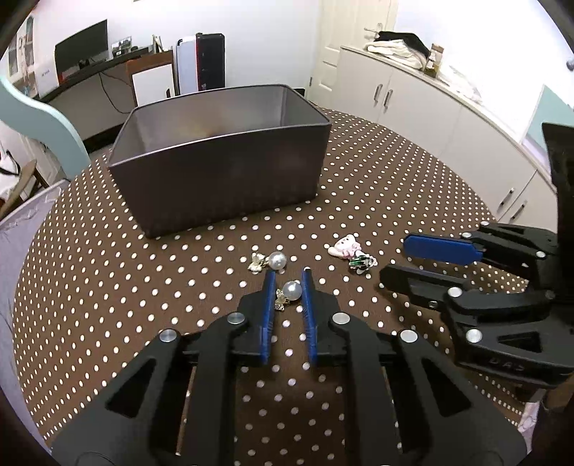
[request] Compared to the grey open box located at 219,151, how much farther from the lens is the pink cat charm located at 345,246? [m] Leave out the unit.
[reply] 0.034
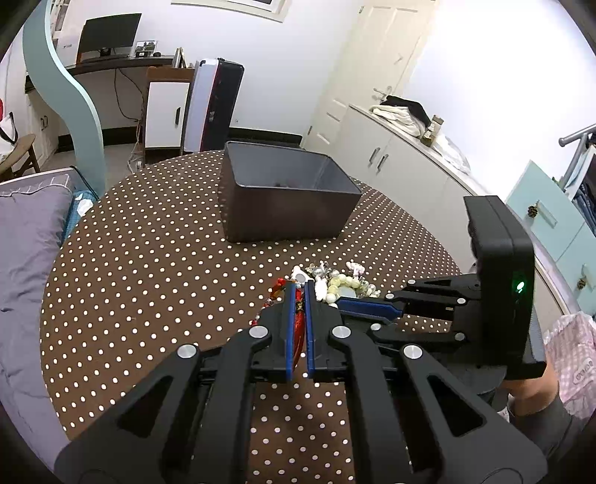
[request] Compared to the spot at pixel 479,262, how much farther from the lens is the spot at pixel 265,121? [m] Leave out the unit.
[reply] 2.089
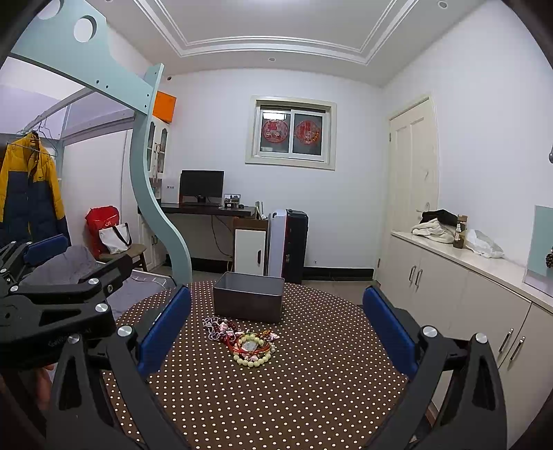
[request] Compared to the dotted tablecloth located at 294,398, how much farther from the lens is the open box located at 248,300? [m] Leave out the unit.
[reply] 0.185
